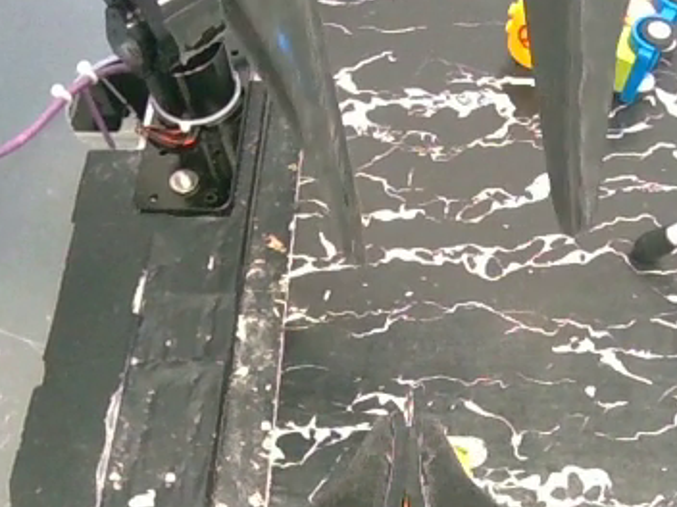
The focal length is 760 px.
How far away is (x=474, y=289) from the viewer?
499 millimetres

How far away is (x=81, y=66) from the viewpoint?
610mm

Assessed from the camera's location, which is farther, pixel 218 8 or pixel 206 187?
pixel 206 187

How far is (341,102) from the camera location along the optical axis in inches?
23.44

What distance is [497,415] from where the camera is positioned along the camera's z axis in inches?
17.73

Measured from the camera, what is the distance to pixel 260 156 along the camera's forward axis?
1.902 feet

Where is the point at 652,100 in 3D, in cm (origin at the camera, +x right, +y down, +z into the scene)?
(24.2, -11.8, 57.1)

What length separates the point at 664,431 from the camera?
435 mm

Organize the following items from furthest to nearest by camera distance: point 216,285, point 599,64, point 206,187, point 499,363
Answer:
1. point 206,187
2. point 216,285
3. point 499,363
4. point 599,64

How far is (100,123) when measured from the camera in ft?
1.948

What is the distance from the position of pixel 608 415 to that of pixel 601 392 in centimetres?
1.6

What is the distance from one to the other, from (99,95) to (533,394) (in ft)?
1.299

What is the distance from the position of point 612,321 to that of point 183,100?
0.330m

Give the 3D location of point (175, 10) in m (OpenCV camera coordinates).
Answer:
(-0.096, -0.144, 0.478)

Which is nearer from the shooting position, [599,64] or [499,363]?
[599,64]

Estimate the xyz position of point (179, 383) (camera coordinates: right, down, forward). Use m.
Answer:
(-0.100, 0.083, 0.486)

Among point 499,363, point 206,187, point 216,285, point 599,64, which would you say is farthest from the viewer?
point 206,187

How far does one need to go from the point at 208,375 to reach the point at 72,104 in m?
0.257

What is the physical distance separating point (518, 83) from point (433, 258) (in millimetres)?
173

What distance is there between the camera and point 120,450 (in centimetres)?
46.4

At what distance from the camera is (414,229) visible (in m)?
0.528

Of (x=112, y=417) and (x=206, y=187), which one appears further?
(x=206, y=187)

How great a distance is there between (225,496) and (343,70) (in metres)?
0.341
